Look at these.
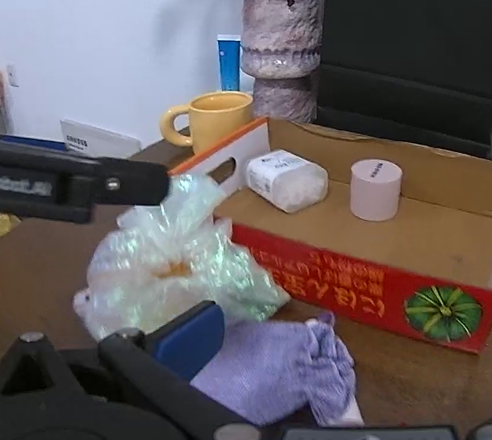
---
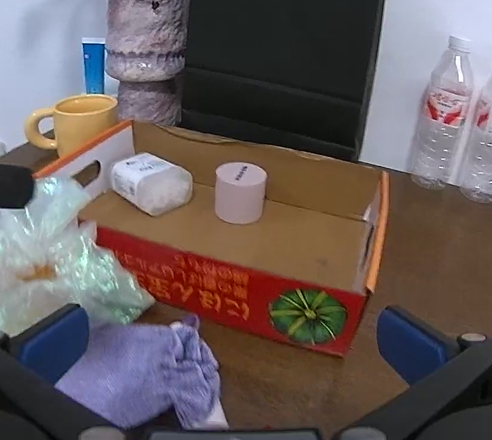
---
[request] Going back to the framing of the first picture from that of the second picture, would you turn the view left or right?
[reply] Left
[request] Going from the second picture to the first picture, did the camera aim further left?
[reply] Yes
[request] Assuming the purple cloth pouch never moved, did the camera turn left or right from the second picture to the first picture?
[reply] Left
